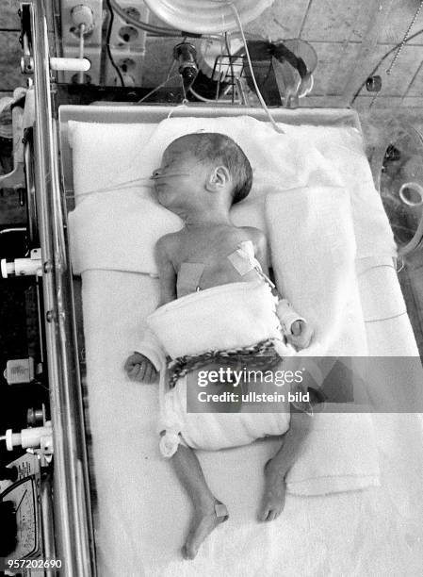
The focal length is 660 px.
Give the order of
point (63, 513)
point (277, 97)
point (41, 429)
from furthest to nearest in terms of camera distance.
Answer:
1. point (277, 97)
2. point (41, 429)
3. point (63, 513)

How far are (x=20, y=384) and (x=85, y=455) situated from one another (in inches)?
19.3

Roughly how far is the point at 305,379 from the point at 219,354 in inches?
8.7

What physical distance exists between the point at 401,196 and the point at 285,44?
0.66 meters

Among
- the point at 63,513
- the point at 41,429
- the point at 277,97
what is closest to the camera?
the point at 63,513

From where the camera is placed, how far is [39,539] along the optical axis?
4.17 ft

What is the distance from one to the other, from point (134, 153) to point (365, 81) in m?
1.09

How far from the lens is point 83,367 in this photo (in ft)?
5.31

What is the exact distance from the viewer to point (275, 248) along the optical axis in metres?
1.75

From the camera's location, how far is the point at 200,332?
149cm

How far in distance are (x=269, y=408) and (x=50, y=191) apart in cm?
67

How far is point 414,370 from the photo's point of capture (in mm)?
1674

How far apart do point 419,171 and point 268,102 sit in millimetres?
539

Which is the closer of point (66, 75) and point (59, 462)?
point (59, 462)

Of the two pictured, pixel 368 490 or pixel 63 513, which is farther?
pixel 368 490

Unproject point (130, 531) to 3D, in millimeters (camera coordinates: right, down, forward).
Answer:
(-173, 517, 1401)

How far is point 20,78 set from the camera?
2.39m

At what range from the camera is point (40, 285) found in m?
1.65

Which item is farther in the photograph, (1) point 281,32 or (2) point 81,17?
(1) point 281,32

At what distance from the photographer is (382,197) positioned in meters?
2.08

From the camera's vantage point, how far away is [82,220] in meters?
1.76

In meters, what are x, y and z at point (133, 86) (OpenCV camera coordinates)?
(-0.27, -0.70, 2.28)

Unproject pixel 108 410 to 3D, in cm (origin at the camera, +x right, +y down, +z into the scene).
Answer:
(-24, 28, 153)
